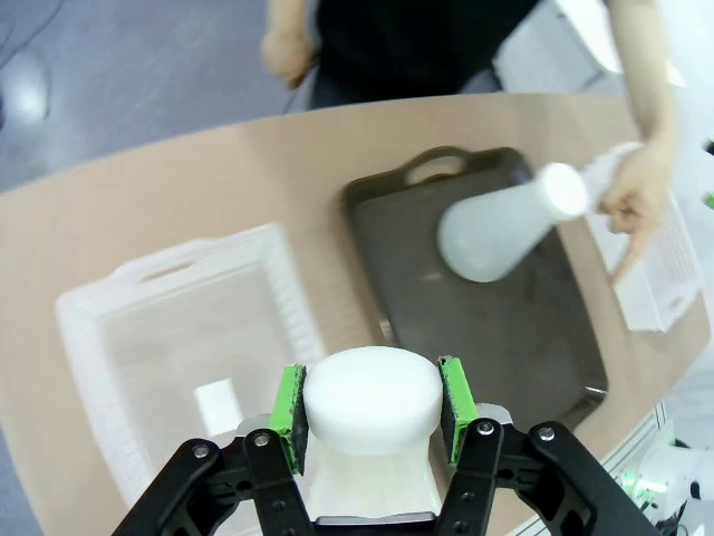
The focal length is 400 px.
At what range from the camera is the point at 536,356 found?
0.486 metres

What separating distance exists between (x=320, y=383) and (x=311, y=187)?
34.7 centimetres

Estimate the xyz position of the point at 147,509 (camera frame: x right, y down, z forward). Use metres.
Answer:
(-0.049, 0.055, 0.075)

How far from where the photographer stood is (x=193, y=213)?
0.407 metres

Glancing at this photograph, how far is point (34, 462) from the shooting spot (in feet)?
0.968

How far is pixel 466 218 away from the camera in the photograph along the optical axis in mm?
431

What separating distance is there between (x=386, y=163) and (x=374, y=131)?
0.155 ft

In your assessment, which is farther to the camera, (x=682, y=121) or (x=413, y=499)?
(x=682, y=121)

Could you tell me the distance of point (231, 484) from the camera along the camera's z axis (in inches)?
3.77

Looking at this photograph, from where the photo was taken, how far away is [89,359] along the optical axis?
0.307 m

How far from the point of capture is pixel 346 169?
1.527ft

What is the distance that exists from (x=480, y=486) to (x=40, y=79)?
1950mm

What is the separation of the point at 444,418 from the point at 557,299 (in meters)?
0.458

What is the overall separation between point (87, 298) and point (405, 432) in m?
0.306

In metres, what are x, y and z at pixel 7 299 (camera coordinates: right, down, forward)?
(-0.384, 0.029, 0.324)

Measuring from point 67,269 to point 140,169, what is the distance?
0.452 feet

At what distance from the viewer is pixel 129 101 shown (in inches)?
50.67

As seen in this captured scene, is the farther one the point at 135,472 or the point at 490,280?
the point at 490,280

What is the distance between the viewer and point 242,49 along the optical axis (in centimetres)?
144.6

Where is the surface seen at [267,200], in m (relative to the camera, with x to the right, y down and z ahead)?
(-0.098, -0.080, 0.432)

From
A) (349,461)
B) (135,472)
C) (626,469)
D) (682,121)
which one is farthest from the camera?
(682,121)

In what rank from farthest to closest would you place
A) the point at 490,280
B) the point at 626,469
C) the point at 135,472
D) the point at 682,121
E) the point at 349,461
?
the point at 682,121 → the point at 626,469 → the point at 490,280 → the point at 135,472 → the point at 349,461

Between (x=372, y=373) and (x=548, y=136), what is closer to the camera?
(x=372, y=373)
